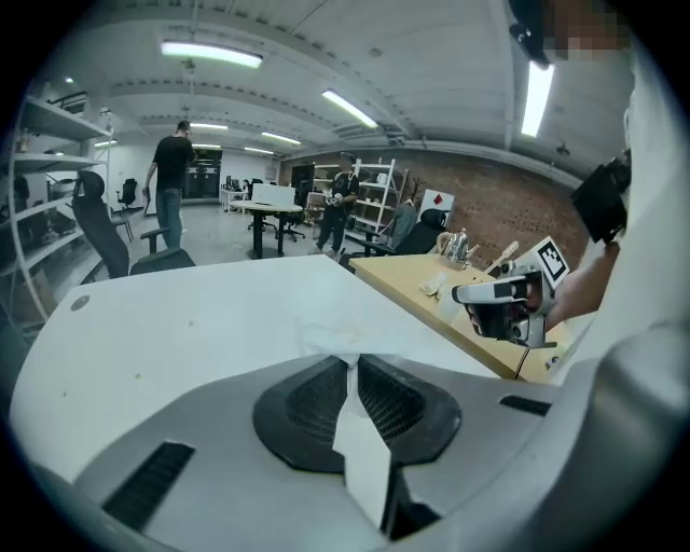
greater camera distance (pixel x=253, y=204, pixel x=384, y=128) = Pixel x=384, y=128
pixel x=362, y=290 compared to pixel x=438, y=233, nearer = Pixel x=362, y=290
camera-to-pixel x=400, y=180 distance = 3.36 metres
Euclidean distance pixel x=483, y=214 to pixel x=253, y=204 = 3.78 metres
pixel x=437, y=193 depth (from camera) = 2.48 metres
measured depth of pixel x=483, y=214 = 2.44 metres
